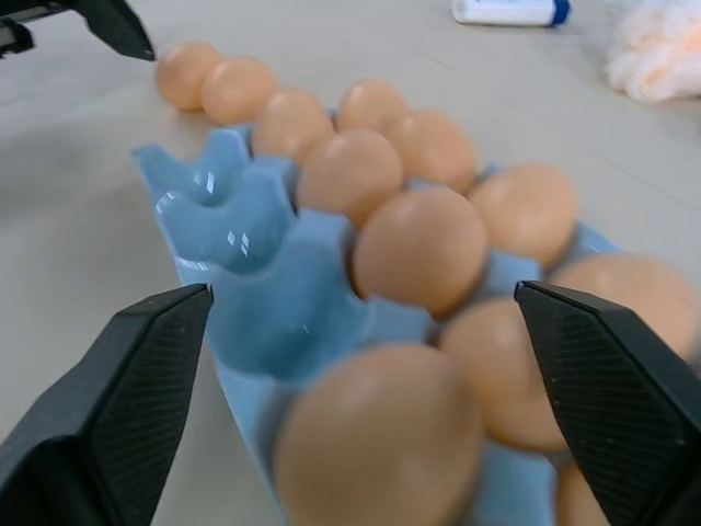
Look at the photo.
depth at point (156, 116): 294 mm
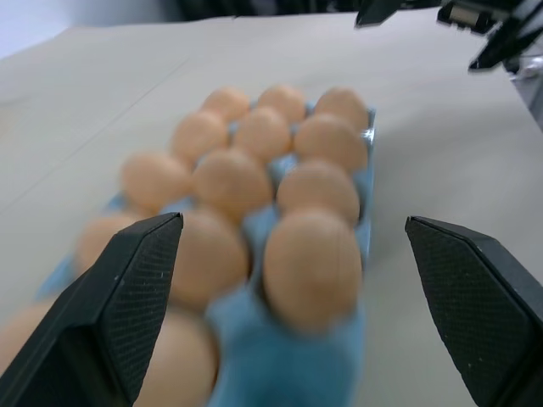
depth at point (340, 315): 123 mm
